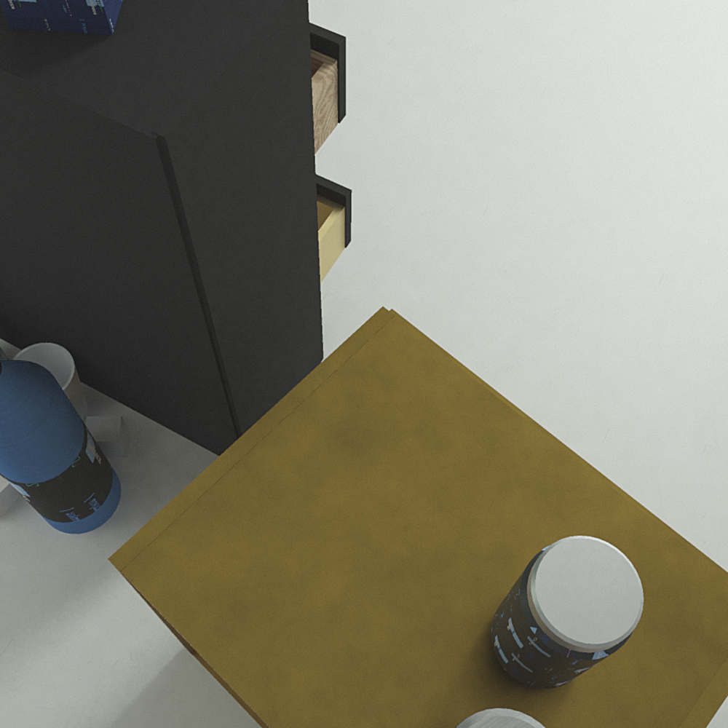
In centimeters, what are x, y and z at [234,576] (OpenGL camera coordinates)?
(-8.9, -14.6, -59.5)

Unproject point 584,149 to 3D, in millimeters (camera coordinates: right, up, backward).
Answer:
(309, 300, -1212)

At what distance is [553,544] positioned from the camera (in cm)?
47.4

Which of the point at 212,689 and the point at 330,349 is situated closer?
the point at 212,689

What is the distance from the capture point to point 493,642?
56.5cm

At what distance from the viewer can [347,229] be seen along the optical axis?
0.96 m

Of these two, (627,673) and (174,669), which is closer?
(627,673)

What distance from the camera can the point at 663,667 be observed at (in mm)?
572

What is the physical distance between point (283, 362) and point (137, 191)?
363mm

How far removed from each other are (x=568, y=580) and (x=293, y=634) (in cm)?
20.4

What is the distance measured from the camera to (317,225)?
2.670 feet

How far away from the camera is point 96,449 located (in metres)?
0.87

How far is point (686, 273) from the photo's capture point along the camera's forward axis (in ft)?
3.66

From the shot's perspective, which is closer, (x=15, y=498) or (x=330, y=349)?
(x=15, y=498)

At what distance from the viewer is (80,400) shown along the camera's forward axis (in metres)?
0.97

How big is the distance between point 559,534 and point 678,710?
13.3cm

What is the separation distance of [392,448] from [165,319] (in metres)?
0.23
